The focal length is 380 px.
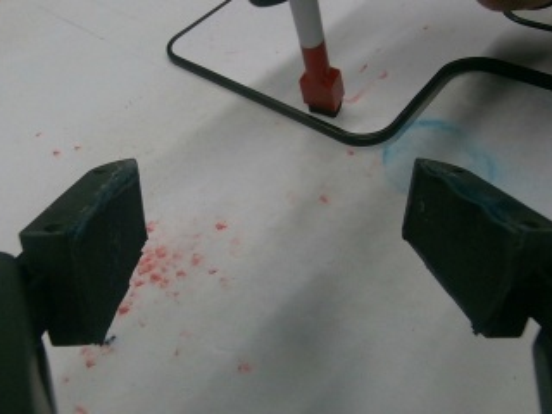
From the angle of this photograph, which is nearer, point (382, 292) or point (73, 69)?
point (382, 292)

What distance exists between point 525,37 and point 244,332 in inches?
8.15

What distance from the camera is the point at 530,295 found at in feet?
0.253

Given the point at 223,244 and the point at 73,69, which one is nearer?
the point at 223,244

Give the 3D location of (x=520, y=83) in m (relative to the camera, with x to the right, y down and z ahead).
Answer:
(0.119, -0.060, 0.188)

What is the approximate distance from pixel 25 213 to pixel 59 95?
9.1cm

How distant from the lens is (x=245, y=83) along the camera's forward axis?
0.207 metres

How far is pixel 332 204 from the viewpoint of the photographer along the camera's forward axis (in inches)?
6.28

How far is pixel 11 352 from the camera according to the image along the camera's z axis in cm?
5.1

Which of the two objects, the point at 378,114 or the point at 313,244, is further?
the point at 378,114

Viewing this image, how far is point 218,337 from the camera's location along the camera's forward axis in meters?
0.132

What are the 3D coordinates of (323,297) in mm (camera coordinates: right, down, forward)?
(17, 33, 137)

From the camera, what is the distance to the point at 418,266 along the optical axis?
140mm

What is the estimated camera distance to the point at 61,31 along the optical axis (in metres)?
0.274

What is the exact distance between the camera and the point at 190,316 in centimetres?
13.7

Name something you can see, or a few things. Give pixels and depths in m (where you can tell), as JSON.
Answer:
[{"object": "small whiteboard", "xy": [252, 92], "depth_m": 0.201}, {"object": "faint blue ring", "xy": [437, 150]}]

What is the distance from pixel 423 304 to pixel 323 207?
0.053m

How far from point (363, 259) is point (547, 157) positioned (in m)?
0.092
